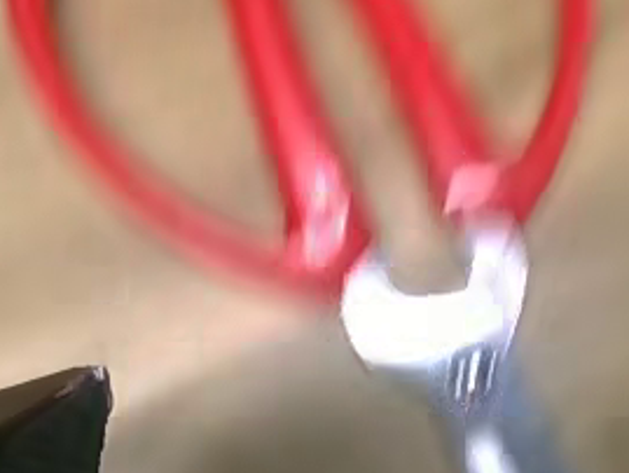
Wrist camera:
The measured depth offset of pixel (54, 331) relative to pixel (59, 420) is 0.052 meters.
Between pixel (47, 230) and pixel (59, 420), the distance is 0.060 meters.
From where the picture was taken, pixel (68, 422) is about 0.090 meters away.
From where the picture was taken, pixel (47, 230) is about 0.143 meters away.
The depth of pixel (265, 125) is 0.143 meters.
